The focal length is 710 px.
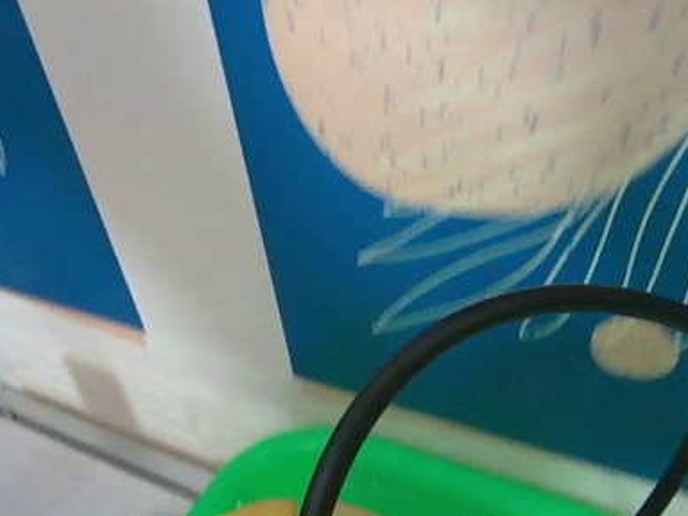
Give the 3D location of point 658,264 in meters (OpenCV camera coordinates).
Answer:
(0.123, 0.003, 0.285)

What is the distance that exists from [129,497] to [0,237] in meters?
0.224

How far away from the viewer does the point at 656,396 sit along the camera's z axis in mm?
324

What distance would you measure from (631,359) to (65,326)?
420 mm

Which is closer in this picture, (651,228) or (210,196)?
(651,228)

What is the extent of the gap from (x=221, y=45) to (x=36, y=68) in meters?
0.132

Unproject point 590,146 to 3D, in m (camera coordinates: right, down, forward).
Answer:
(0.090, -0.041, 0.267)

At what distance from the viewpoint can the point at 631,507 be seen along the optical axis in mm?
374

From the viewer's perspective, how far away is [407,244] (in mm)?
337

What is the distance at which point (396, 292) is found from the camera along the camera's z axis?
1.176 ft

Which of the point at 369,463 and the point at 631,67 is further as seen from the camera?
the point at 369,463

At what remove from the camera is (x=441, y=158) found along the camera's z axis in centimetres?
30.0

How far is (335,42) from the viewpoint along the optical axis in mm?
289

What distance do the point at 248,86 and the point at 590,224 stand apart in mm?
160

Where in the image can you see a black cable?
(531, 303)

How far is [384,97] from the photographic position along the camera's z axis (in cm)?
29.4

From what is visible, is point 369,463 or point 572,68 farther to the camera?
point 369,463

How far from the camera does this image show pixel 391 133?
30.4 cm
